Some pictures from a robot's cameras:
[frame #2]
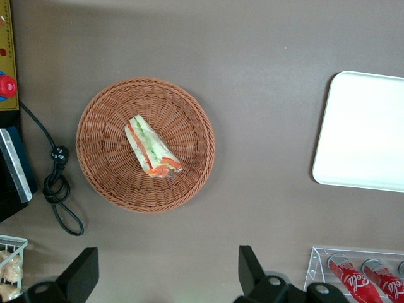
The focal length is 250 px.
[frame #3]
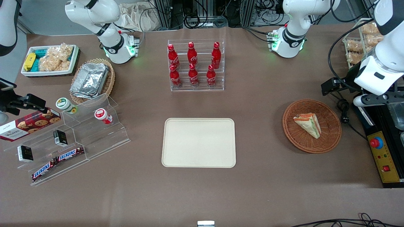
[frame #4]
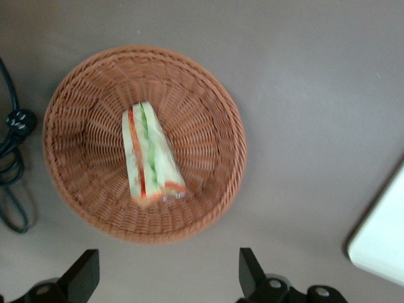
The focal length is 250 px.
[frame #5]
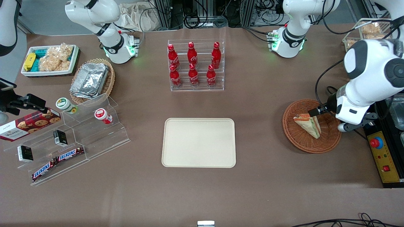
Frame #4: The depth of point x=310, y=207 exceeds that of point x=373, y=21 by 7.3 centimetres.
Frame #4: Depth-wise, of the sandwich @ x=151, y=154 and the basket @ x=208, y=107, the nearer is the sandwich.
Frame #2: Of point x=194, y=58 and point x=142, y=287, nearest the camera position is point x=194, y=58.
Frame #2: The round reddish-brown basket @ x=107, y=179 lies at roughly 55.5 centimetres from the camera.
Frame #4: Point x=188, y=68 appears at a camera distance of 33.0 centimetres.
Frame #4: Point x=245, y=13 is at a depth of 35.2 centimetres.
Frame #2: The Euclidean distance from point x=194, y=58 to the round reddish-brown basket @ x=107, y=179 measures 33.5 centimetres.
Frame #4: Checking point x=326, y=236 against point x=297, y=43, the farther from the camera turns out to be point x=326, y=236.
